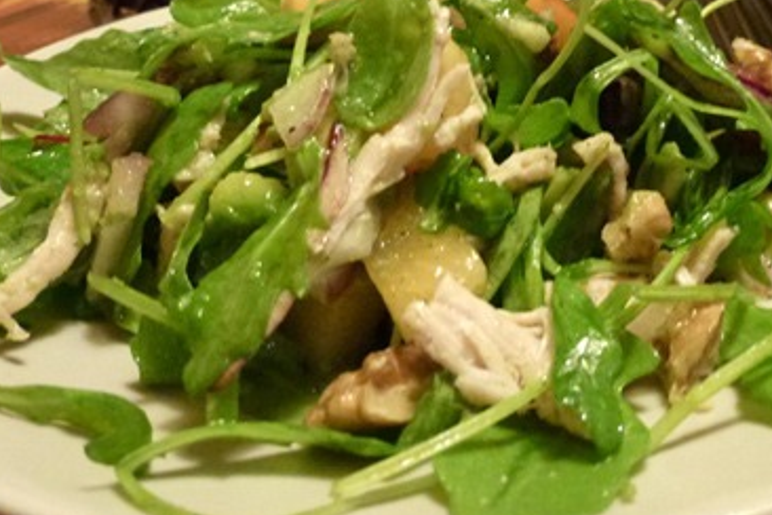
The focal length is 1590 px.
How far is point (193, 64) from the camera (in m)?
0.320
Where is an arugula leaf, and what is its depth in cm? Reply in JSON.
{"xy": [245, 294], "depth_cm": 27.1}
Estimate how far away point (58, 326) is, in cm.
29.2
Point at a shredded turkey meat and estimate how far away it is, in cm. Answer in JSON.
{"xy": [401, 150], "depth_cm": 29.1}
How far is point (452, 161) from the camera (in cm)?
30.0
